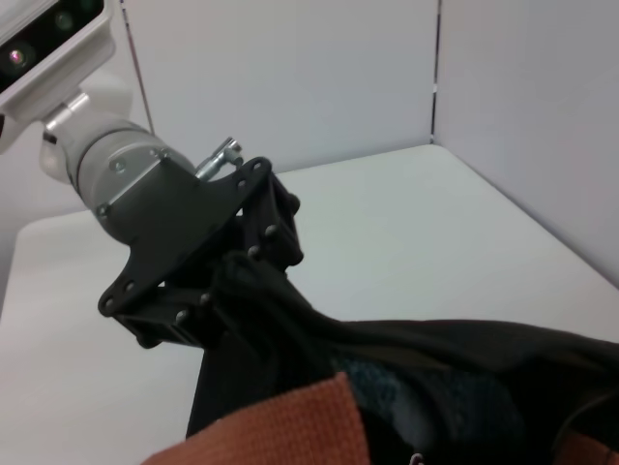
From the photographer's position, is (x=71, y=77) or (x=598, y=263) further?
(x=598, y=263)

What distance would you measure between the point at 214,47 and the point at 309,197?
217 millimetres

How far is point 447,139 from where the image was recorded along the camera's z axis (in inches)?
33.75

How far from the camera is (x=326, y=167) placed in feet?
2.729

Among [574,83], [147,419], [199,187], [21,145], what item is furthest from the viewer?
[21,145]

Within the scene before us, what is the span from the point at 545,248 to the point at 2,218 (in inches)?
25.87

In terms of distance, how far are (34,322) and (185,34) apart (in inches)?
14.43

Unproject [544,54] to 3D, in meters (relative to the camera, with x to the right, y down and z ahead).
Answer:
(0.235, -0.185, 0.610)

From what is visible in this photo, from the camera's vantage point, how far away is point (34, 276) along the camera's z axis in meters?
0.647

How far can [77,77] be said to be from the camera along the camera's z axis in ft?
0.958

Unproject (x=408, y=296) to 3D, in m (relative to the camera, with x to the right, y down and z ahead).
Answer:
(0.092, 0.062, 0.584)

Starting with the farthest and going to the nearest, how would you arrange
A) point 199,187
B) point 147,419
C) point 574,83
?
point 574,83
point 147,419
point 199,187

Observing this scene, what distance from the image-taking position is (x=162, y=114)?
2.458 feet

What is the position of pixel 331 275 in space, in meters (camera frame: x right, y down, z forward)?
(0.016, 0.044, 0.620)

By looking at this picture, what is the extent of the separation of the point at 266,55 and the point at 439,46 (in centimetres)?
24.2

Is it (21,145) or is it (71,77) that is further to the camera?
(21,145)

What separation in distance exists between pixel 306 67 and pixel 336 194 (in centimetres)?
17.0

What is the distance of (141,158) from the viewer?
274 millimetres

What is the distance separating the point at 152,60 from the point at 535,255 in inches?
19.51

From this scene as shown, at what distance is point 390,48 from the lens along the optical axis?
0.787 meters

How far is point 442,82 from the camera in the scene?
82.8 centimetres

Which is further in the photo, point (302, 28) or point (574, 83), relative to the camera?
point (302, 28)

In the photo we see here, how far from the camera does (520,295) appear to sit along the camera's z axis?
1.894 ft
